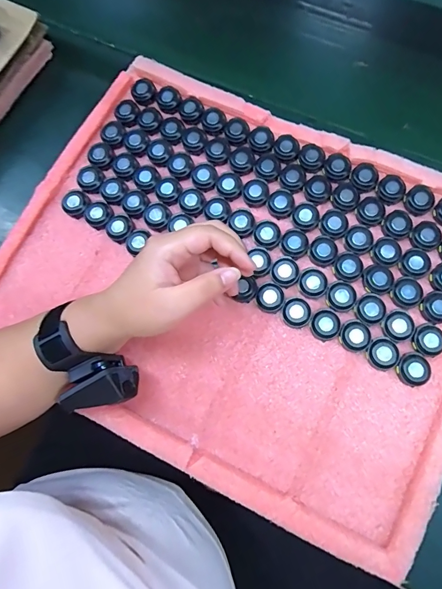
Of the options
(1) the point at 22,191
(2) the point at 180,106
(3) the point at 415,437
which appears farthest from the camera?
(1) the point at 22,191

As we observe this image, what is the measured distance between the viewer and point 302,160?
0.39m

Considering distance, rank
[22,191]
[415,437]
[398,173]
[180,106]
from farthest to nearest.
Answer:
[22,191] > [180,106] > [398,173] > [415,437]

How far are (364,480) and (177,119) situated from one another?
0.43m

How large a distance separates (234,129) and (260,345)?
0.807ft

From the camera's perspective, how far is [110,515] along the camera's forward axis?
38.1cm

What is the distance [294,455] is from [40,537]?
20.3 centimetres

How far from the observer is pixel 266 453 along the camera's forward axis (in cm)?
34.1

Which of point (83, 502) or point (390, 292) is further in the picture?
point (83, 502)

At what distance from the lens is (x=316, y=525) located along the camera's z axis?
1.028ft

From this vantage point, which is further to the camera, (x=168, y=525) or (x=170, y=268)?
(x=168, y=525)

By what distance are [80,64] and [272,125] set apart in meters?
0.29

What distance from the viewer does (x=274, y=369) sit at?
14.08 inches

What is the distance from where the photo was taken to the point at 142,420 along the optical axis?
14.37 inches

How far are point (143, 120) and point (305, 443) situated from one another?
39.1cm

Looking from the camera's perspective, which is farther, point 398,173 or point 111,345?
point 398,173

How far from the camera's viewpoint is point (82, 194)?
1.402 feet

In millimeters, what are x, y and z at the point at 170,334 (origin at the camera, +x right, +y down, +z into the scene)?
(-48, 40, 384)

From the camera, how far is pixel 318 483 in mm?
327

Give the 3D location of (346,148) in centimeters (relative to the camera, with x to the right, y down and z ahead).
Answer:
(14.0, -16.1, 38.6)

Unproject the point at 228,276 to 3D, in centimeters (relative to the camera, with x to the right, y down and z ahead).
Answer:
(0.7, -1.3, 27.4)

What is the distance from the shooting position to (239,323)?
37.5 centimetres

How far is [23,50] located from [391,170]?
0.47 m
